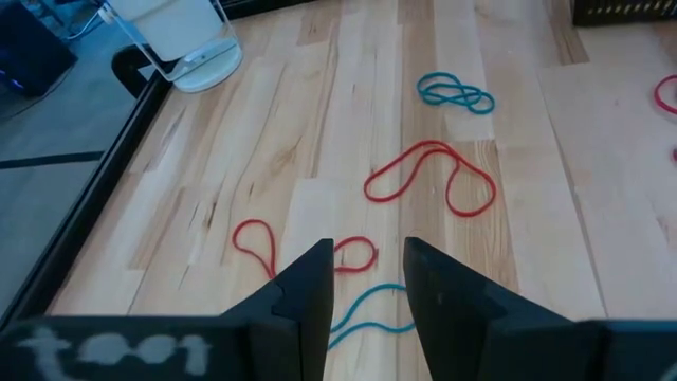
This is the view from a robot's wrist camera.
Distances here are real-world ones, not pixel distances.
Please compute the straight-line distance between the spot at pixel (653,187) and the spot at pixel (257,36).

~47.6 cm

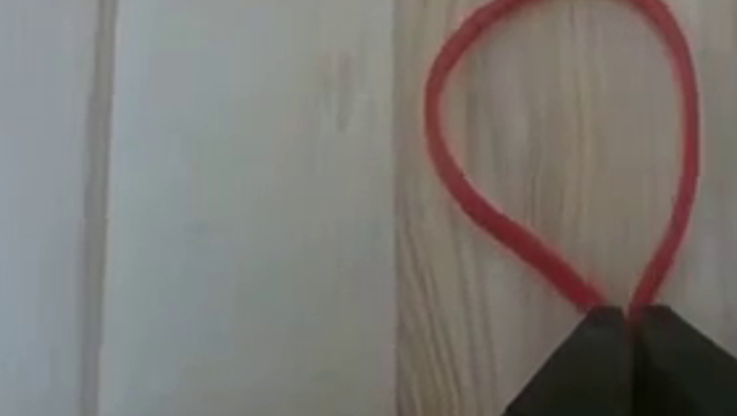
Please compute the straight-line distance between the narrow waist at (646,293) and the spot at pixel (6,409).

~9.0 cm

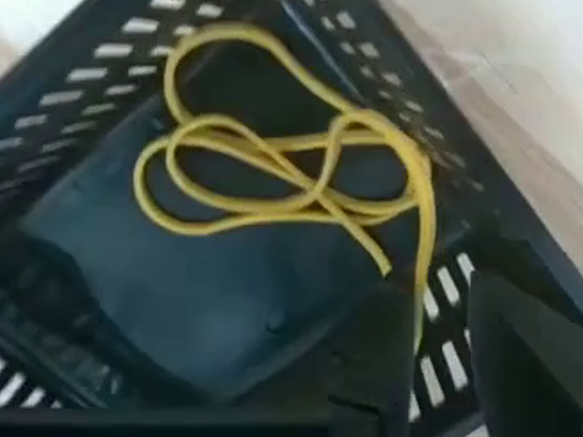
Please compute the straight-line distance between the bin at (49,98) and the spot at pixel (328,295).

~9.2 cm

